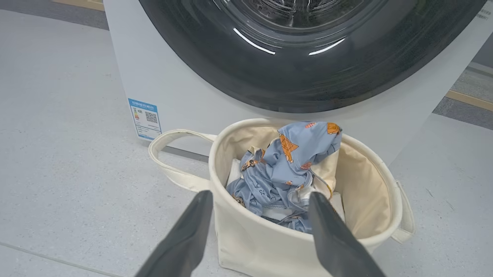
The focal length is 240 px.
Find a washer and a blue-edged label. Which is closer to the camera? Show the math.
Washer: pixel (185, 93), depth: about 50.4 cm
Blue-edged label: pixel (144, 119), depth: about 58.4 cm
Compare the depths: 50.4 < 58.4
Closer: washer
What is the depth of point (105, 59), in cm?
94.9
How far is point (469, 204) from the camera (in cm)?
73.8
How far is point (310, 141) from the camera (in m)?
0.405
